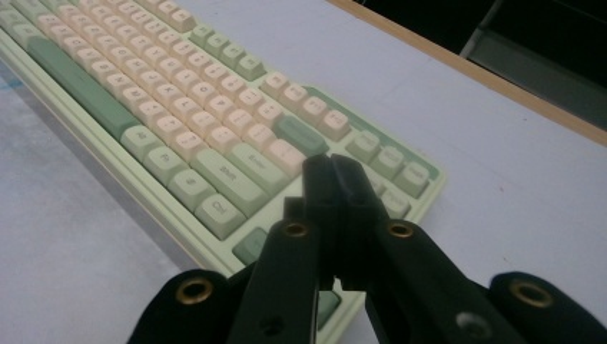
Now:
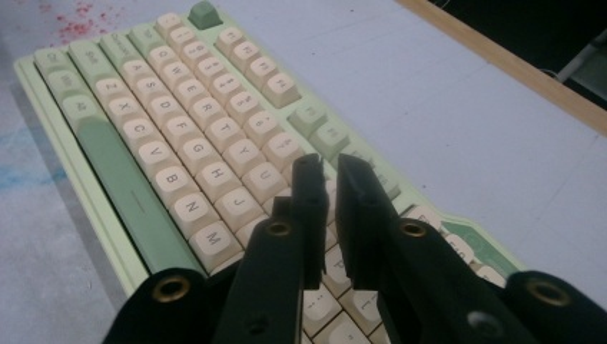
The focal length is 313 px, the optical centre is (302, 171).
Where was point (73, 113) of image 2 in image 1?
[22, 34]
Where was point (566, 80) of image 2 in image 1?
[466, 59]
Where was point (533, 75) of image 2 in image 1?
[396, 29]
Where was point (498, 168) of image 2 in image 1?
[354, 77]
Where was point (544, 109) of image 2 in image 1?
[395, 44]
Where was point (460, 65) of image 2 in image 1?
[334, 19]
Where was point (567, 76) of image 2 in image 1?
[466, 56]
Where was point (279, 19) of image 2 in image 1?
out of view
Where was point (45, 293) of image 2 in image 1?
[16, 143]
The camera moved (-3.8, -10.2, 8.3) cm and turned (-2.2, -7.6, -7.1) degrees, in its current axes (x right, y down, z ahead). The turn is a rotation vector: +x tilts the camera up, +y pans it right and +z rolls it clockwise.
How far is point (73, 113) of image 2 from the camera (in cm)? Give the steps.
Match in image 1: (22, 34)
Lens distortion: small
Without the rotation = (22, 34) rotated by (2.2, 7.6, 7.1) degrees = (102, 5)
Disparity in y = 5 − 113 = -108 px
Pixels from centre = 5 − 171 = -166 px
Depth = (focal length × move down − pixels from centre × move ahead) / disparity = (313 × (-10.2) − (-166) × 8.3) / (-108) = (-3192.6 − (-1377.8)) / (-108) = -1814.8 / (-108) = 16.8 cm
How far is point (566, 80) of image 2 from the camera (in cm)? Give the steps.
Match in image 1: (466, 59)
Lens distortion: small
Without the rotation = (466, 59) rotated by (2.2, 7.6, 7.1) degrees = (541, 61)
Disparity in x = 541 − 566 = -25 px
Pixels from centre = 541 − 302 = 239 px
Depth = (focal length × move right − pixels from centre × move ahead) / disparity = (313 × (-3.8) − 239 × 8.3) / (-25) = (-1189.4 − 1983.7) / (-25) = -3173.1 / (-25) = 126.9 cm
